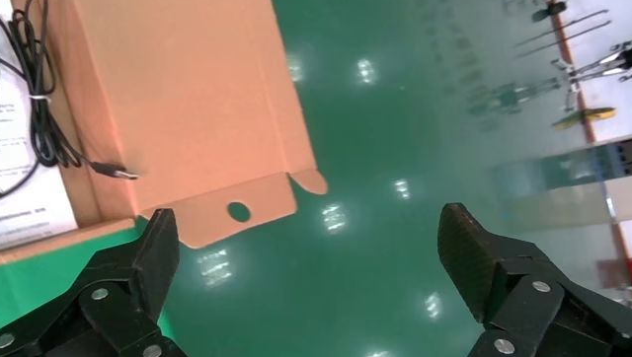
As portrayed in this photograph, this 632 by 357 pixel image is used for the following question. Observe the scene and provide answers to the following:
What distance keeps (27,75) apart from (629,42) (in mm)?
4151

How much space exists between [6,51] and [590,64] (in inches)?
163.55

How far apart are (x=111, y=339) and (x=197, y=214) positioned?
0.276 meters

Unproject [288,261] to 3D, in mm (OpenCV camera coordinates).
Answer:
(-35, 104, 530)

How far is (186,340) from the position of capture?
0.389 m

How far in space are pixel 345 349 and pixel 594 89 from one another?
12.646 feet

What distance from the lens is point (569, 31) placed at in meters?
3.659

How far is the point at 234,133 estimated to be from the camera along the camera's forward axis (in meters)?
0.384

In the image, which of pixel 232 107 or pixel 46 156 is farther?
pixel 232 107

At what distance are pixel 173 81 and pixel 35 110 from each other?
109 millimetres

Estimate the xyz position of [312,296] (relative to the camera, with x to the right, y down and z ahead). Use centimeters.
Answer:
(-0.6, 15.2, 55.0)

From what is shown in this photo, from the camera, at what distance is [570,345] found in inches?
3.92

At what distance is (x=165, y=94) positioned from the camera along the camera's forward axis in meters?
0.342

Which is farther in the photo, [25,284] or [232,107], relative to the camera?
[232,107]

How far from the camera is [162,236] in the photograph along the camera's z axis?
127 millimetres

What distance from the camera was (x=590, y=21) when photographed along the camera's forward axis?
140.90 inches

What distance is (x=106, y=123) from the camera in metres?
0.311

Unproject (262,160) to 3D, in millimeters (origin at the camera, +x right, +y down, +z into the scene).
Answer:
(-51, -17, 403)

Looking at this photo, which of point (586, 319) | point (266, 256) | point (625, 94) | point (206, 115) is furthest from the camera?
point (625, 94)

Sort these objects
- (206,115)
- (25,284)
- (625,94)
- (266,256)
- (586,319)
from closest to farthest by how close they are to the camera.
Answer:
1. (586,319)
2. (25,284)
3. (206,115)
4. (266,256)
5. (625,94)

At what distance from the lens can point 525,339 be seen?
8.5cm

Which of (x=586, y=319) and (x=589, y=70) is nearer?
(x=586, y=319)
